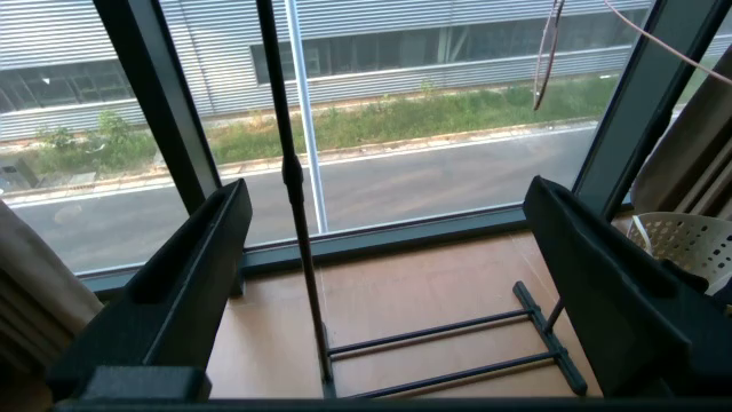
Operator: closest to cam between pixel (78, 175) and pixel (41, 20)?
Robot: In the comparison between pixel (78, 175) and pixel (41, 20), the closer to the camera is pixel (41, 20).
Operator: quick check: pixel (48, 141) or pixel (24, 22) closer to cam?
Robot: Looking at pixel (48, 141) and pixel (24, 22), the camera sits closer to pixel (24, 22).
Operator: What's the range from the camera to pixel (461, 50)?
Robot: Pixel (461, 50) lies at roughly 113.3 centimetres from the camera.
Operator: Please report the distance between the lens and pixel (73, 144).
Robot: By my estimate, pixel (73, 144) is 104.1 centimetres from the camera.
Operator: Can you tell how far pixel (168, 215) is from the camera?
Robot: From the lens, pixel (168, 215) is about 125.0 centimetres away.
